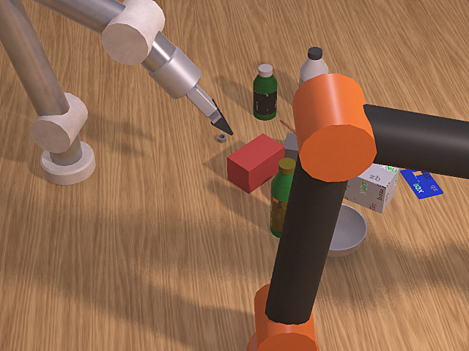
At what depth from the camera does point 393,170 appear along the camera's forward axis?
1.484m

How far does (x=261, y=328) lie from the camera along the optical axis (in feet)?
3.784

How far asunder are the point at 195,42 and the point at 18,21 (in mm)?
645

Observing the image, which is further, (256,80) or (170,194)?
(256,80)

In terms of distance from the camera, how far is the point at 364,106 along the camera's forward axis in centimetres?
91.1

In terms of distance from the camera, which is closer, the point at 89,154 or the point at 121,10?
the point at 121,10

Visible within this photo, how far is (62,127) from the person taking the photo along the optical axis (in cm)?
147.0

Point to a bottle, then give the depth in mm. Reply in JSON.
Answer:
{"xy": [264, 93], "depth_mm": 1661}

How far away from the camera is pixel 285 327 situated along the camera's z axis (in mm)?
1130

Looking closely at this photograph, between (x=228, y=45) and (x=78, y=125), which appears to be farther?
(x=228, y=45)

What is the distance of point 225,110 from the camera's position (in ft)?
5.702

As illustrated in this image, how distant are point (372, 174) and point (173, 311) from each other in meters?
0.455

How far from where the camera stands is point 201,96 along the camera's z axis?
1.355 metres

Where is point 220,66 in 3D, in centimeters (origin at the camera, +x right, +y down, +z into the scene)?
(-3.4, -26.0, 186.2)

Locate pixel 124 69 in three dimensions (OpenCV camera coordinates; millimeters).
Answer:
(-259, -250, 1857)

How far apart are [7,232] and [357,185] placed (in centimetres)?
66.5

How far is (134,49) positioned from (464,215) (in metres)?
0.696

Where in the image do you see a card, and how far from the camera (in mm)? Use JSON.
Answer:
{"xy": [421, 183], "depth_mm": 1557}

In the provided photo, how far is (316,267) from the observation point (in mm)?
1055
